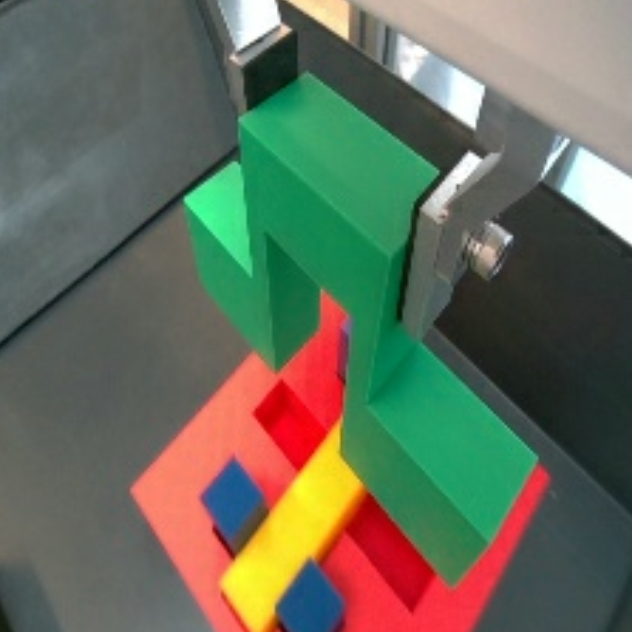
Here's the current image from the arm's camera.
Which has more distance from the camera: the point at (491, 582) or the point at (440, 287)? Reply in plain English.
Comparing the point at (440, 287) with the point at (491, 582), the object at greater depth is the point at (491, 582).
How much distance lies between the point at (66, 58) and the point at (392, 568), point to point (cm)? Reply in plain English.
From the point at (66, 58) to the point at (392, 568) it is 50.7 cm.
How far is the point at (392, 568) from me, looking through this camera (cm)? Reply in plain English.
The estimated depth of the point at (392, 568) from the camera is 35.2 cm.
The point at (131, 435) and the point at (440, 287): distance (cm)? Reply in plain English.
The real-world distance between the point at (131, 435) and the point at (440, 287) is approximately 37.0 cm.
Distance from camera to the point at (131, 435): does it exceed 83 cm? Write 1 for yes and 0 for no.
0
